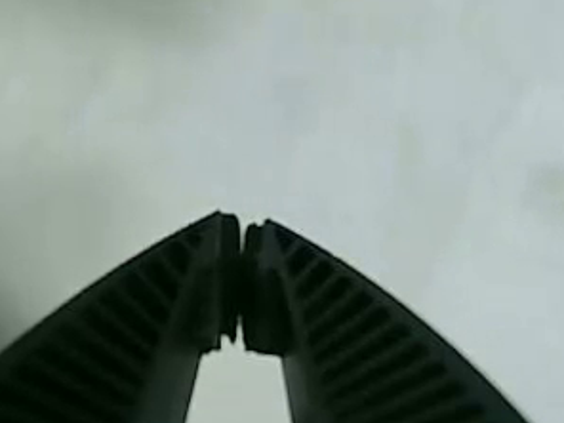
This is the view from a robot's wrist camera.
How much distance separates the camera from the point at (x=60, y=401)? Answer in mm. Its depth is about 96 mm.
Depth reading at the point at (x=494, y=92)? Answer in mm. Depth: 157 mm.
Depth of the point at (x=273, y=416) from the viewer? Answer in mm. Its depth is about 201 mm.
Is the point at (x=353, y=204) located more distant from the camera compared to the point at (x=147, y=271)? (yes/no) Yes.
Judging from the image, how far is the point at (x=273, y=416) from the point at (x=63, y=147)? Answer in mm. 79 mm
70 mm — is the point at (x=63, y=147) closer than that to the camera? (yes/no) No.
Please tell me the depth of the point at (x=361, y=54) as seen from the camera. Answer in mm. The point at (x=361, y=54) sits about 154 mm away.
